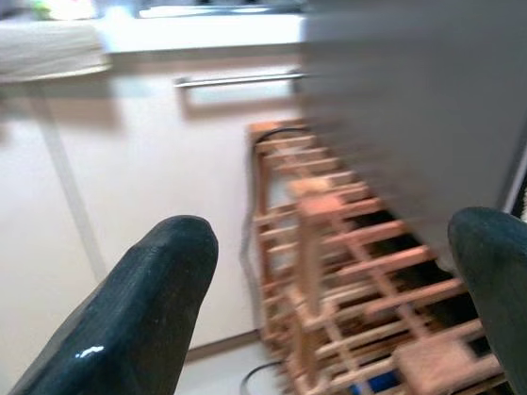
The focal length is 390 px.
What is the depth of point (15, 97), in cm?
50.2
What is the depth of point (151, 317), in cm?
6.4
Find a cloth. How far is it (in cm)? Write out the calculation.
Position in the image: (39, 50)
Opposite edges: (55, 22), (55, 77)
Apparent size = 77 - 22 = 55 px
Actual size ~ 6.6 cm
Depth = focal length * actual size / apparent size = 390 * 6.6 / 55 = 46.8 cm
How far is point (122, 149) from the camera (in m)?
0.591
